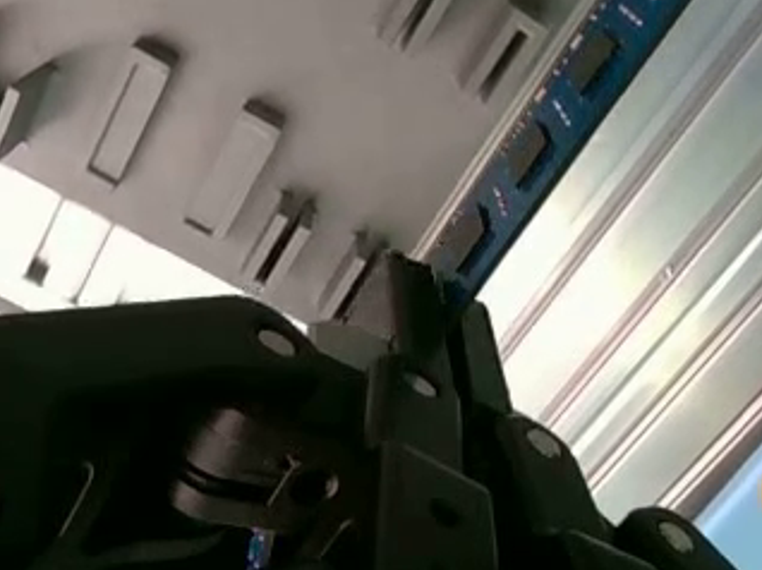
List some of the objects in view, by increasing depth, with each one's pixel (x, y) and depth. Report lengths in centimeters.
gray plastic block: [509, 46]; 34.8 cm
gray plastic block: [142, 82]; 36.1 cm
gray plastic block: [255, 132]; 37.0 cm
gray plastic block: [286, 235]; 38.9 cm
gray plastic block: [363, 250]; 39.1 cm

